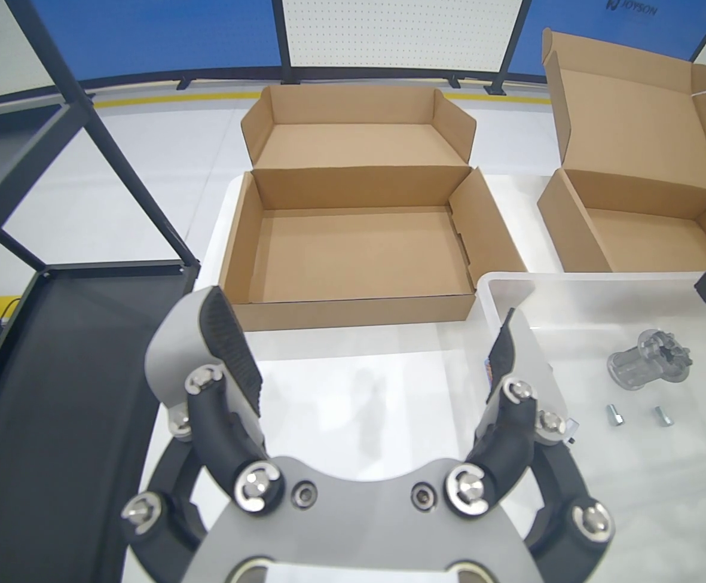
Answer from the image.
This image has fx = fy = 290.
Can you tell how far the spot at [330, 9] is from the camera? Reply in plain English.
From the viewpoint of this photo, the spot at [330, 9] is 1395 millimetres away.
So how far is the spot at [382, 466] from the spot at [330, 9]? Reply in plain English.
The real-world distance between the spot at [382, 466] and the spot at [330, 9] is approximately 1963 millimetres.
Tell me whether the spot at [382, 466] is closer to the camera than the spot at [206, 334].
no
